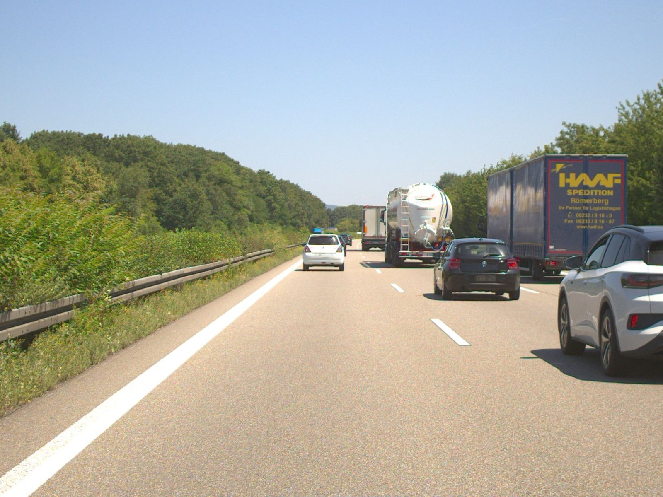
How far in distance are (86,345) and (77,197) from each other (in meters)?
2.77

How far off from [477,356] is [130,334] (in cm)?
461

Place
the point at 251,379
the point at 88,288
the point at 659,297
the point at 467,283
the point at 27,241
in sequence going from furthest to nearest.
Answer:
the point at 467,283 > the point at 88,288 > the point at 27,241 > the point at 251,379 > the point at 659,297

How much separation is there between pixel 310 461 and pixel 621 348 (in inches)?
249

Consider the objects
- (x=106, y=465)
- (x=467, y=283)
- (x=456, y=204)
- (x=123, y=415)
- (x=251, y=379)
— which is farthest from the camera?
(x=456, y=204)

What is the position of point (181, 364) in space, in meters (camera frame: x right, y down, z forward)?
(-1.73, 1.32, 16.33)

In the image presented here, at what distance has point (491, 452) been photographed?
32.6 ft

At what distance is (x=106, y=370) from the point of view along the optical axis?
51.2ft

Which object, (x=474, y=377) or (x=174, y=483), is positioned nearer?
(x=174, y=483)

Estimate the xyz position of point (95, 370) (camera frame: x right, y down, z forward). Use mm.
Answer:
(-2561, 1311, 15436)

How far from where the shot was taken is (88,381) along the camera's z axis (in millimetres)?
14442

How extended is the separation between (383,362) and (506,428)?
5.57m

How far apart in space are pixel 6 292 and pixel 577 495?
26.3 ft

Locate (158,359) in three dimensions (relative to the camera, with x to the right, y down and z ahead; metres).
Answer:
(-2.05, 1.31, 16.90)

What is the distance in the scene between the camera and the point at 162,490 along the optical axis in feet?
27.5

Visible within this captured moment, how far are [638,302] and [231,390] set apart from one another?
13.2 feet

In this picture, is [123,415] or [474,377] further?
[474,377]

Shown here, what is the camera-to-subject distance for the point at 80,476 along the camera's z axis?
8946mm

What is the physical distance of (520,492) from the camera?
8.45m

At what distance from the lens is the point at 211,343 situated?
1969 cm

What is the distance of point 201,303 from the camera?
27628 millimetres

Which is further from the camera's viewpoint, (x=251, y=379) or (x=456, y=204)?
(x=456, y=204)

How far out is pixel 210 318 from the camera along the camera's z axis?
2477 centimetres
